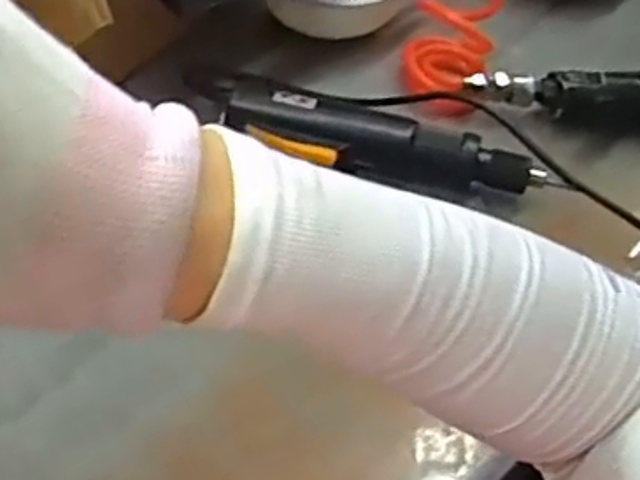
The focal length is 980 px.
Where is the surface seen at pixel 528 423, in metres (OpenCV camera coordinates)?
(0.073, 0.064, 0.343)

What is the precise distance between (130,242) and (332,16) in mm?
533

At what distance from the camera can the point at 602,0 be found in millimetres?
833

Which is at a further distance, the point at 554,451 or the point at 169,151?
the point at 554,451

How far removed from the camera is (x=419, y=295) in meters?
0.299

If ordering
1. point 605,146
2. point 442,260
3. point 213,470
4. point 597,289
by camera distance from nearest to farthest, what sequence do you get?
point 442,260 → point 597,289 → point 213,470 → point 605,146

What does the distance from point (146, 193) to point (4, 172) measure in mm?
37

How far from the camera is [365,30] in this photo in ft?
2.487

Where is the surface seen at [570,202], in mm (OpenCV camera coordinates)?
(169, -26, 658)

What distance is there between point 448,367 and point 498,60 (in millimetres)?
583

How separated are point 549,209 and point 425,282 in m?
0.386

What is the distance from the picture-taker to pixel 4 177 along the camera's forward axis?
0.711 ft

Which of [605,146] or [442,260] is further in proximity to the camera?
[605,146]

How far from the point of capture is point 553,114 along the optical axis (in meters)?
0.723

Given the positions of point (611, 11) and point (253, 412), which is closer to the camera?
point (253, 412)

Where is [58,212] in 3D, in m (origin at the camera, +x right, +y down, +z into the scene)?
(-0.061, -0.006, 0.227)

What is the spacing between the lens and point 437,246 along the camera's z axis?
0.305 metres

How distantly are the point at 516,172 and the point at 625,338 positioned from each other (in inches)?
13.03

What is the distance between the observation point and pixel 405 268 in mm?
294

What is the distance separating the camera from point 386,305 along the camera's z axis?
0.292 m

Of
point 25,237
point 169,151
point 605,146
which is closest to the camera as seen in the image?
point 25,237

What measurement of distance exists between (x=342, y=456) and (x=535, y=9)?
1.573 ft

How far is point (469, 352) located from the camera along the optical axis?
0.318 m
